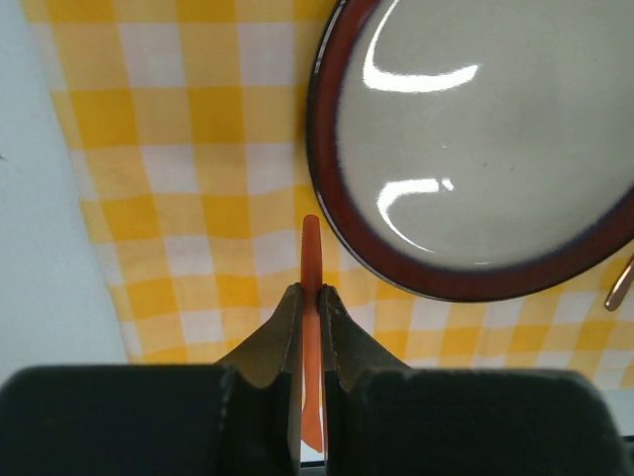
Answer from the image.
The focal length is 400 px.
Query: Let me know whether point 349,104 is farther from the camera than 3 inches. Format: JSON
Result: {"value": true}
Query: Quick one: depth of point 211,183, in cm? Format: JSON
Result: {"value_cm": 20.4}
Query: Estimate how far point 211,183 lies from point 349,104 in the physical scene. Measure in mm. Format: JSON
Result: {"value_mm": 80}
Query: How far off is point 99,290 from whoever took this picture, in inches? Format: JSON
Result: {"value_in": 9.3}
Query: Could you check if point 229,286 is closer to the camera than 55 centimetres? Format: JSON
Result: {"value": true}
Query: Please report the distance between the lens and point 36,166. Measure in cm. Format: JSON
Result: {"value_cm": 19.8}
